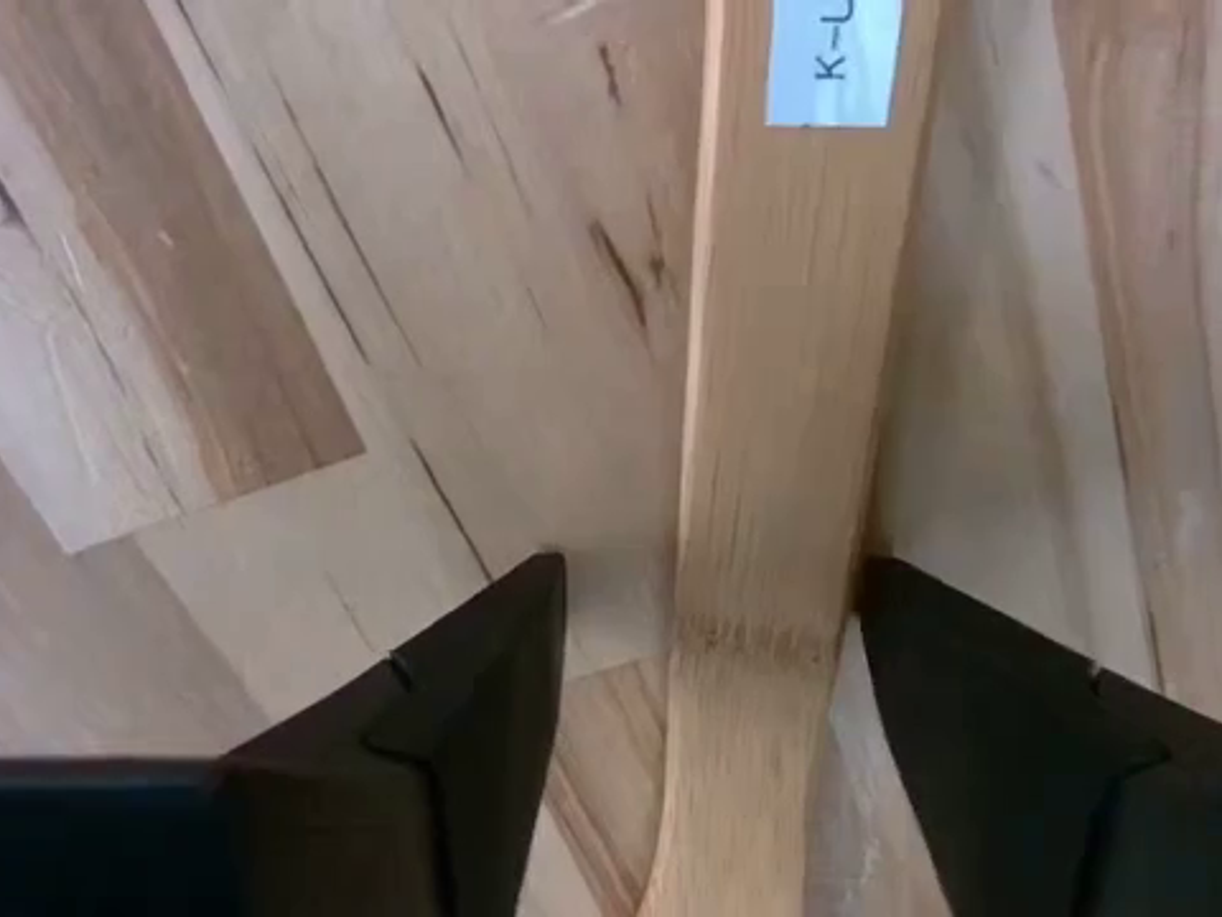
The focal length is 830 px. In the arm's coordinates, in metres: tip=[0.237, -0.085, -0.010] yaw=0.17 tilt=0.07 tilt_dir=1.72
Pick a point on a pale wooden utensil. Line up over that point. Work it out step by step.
Pale wooden utensil: pixel (777, 459)
Spot straight below the gripper: (718, 609)
Gap right in the picture ≈ 0.005 m
Gap up in the picture ≈ 0.023 m
Picture right, in the arm's axes = (cos(yaw), sin(yaw)) = (cos(0.17), sin(0.17)) = (0.986, 0.169)
Picture up, in the arm's axes = (-sin(yaw), cos(yaw)) = (-0.169, 0.986)
Move = gap right × picture right + gap up × picture up = 0.005 × (0.986, 0.169) + 0.023 × (-0.169, 0.986) = (0.001, 0.024) m
Goal = tip + move = (0.237, -0.085) + (0.001, 0.024) = (0.238, -0.061) m
Distance to move = √(0.001² + 0.024²) = 0.024 m
Already lined up (within 0.02 m)? 0.024 ≥ 0.02, so no
